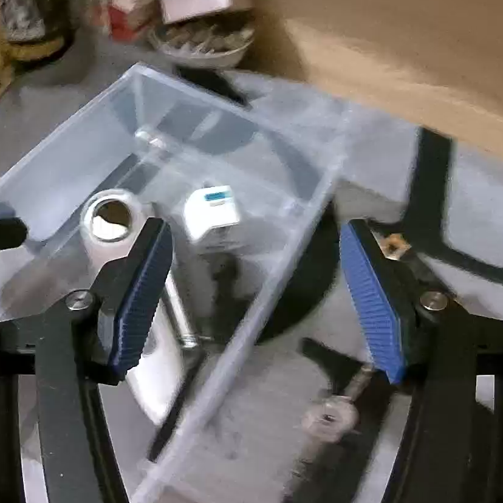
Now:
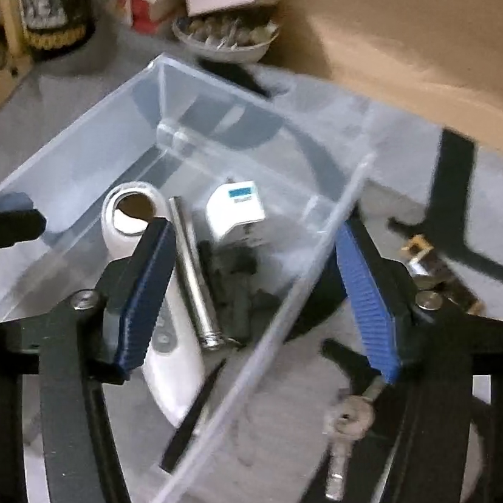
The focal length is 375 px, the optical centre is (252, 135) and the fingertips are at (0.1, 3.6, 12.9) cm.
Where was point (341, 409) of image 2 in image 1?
[323, 409]
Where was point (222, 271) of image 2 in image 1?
[198, 274]
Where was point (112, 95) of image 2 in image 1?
[90, 104]
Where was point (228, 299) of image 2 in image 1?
[205, 301]
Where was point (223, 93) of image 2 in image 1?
[199, 101]
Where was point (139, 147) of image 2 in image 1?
[118, 155]
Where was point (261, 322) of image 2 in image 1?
[236, 323]
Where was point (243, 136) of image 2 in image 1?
[219, 141]
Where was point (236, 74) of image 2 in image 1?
[212, 80]
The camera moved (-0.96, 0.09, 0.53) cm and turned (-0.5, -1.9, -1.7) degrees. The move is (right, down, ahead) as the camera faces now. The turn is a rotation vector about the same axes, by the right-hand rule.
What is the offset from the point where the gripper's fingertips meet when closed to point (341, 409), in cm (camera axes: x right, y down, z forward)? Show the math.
Match in image 1: (323, 409)
Lens distortion: too large to triangulate
Estimated depth ≈ 16.8 cm
Right of the camera ≈ 5.1 cm
Down from the camera ≈ 15.7 cm
From the fingertips = (right, down, depth) - fingertips = (5.1, 15.7, 16.8) - (0.1, 3.6, 12.9) = (5.0, 12.1, 3.9) cm
Between the fingers? no
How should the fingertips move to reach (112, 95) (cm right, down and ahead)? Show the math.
Match in image 1: (90, 104)
Lens distortion: too large to triangulate
Estimated depth ≈ 22.7 cm
Right of the camera ≈ -9.0 cm
Down from the camera ≈ -2.6 cm
From the fingertips = (right, down, depth) - fingertips = (-9.0, -2.6, 22.7) - (0.1, 3.6, 12.9) = (-9.1, -6.2, 9.8) cm
Between the fingers? no
